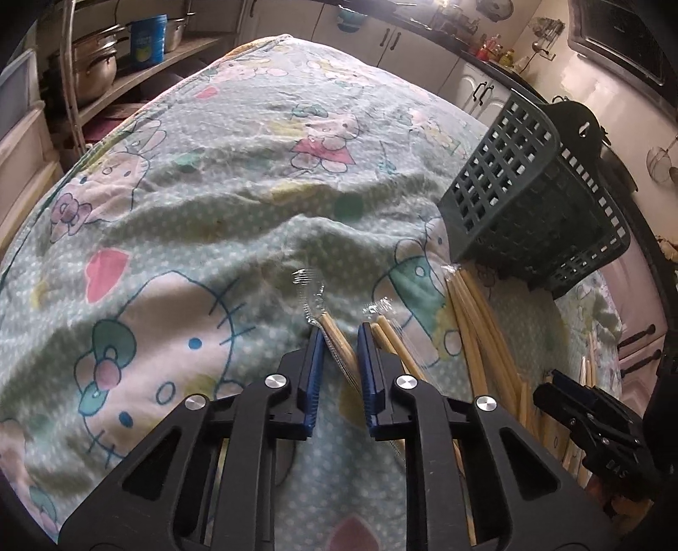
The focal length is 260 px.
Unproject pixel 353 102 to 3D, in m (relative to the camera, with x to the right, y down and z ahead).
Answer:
(0.018, -0.204, 0.271)

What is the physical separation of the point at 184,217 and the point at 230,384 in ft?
0.30

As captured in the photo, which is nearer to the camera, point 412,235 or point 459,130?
point 412,235

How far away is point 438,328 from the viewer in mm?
144

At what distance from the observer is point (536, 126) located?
10.7 cm

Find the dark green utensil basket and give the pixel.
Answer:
(530,198)

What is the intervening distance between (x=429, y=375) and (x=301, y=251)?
3.72 inches

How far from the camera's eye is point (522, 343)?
0.16m

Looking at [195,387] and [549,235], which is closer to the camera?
[195,387]

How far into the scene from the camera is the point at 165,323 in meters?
0.10

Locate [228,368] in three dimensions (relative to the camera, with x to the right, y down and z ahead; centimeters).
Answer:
(-4.6, 4.1, 9.6)

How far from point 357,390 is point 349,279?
5.8 cm

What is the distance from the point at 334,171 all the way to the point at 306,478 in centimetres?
18.9

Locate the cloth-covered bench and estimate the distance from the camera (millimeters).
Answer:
[212, 221], 129 millimeters

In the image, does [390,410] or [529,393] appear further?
[529,393]

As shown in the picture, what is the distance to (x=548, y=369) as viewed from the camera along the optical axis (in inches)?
6.33

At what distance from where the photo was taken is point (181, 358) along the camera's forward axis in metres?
0.09

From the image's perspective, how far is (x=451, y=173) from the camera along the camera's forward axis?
25.3 centimetres

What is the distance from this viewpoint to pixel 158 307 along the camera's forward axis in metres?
0.10

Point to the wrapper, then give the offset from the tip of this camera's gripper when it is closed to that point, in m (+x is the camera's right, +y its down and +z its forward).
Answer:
(307, 284), offset (-0.015, -0.028, -0.001)
